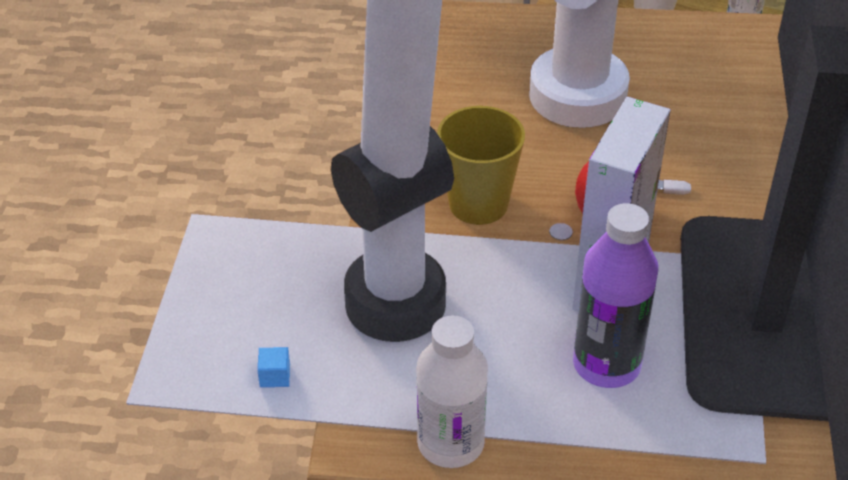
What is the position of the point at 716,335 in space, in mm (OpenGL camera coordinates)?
(242, -79, -1108)

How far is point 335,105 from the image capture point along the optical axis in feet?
7.603

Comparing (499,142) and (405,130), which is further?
(499,142)

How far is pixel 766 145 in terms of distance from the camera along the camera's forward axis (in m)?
1.296

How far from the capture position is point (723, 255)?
1.174 meters

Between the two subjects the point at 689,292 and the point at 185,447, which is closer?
the point at 689,292

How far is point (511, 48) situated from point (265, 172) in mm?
869

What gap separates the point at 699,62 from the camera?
54.68 inches

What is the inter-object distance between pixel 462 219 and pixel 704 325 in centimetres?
24.2

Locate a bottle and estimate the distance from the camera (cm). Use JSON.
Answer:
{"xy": [451, 395], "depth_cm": 96.5}

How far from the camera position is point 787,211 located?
1.014 m

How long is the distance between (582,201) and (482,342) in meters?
0.166

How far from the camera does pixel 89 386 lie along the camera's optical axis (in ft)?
6.167

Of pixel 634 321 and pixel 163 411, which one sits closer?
pixel 634 321

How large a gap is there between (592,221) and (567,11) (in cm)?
27.2

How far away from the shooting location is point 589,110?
1.295m

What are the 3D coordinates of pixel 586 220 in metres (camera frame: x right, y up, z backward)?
(0.129, 0.016, -1.064)

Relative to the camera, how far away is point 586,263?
1.019 metres
